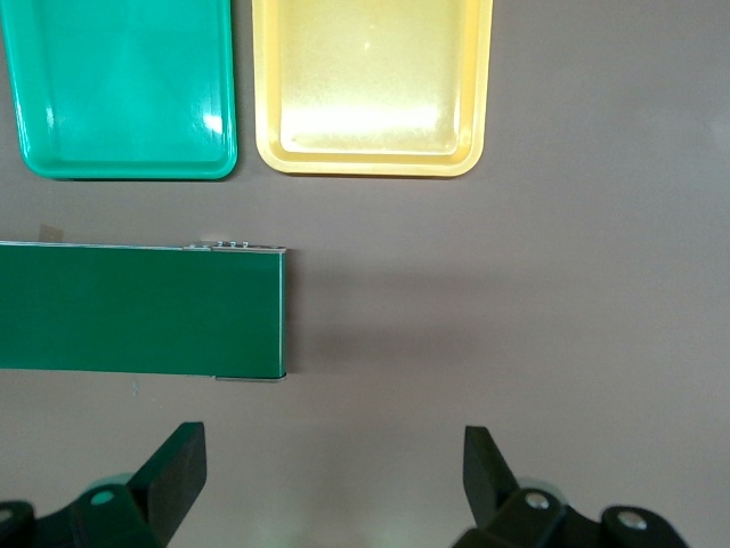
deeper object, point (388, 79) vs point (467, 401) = point (467, 401)
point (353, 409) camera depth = 60 cm
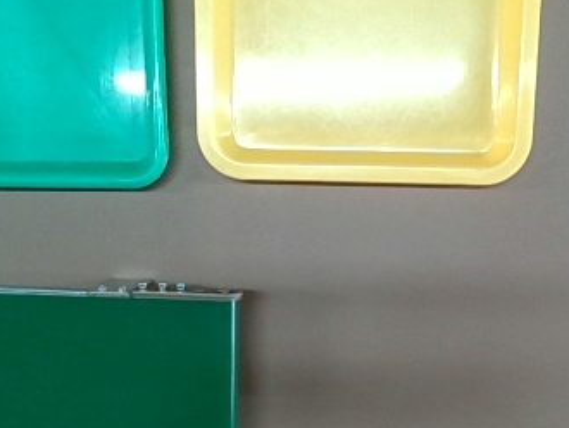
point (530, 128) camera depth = 53 cm
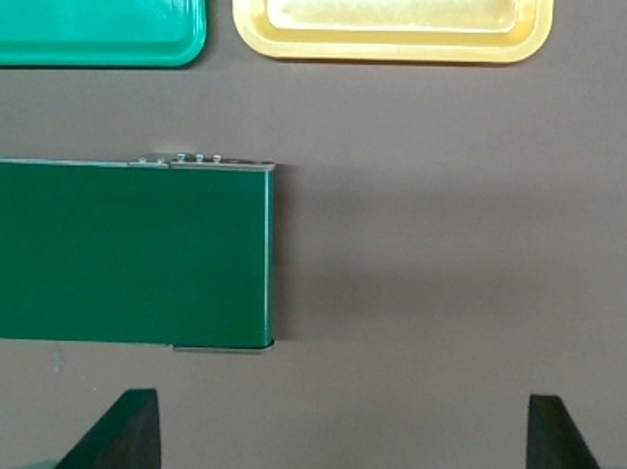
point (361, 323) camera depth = 60 cm
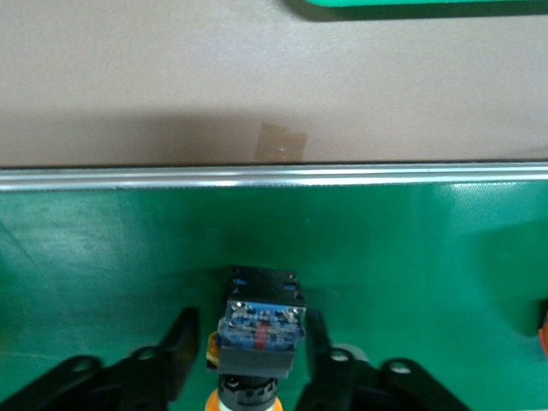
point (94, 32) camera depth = 18 cm
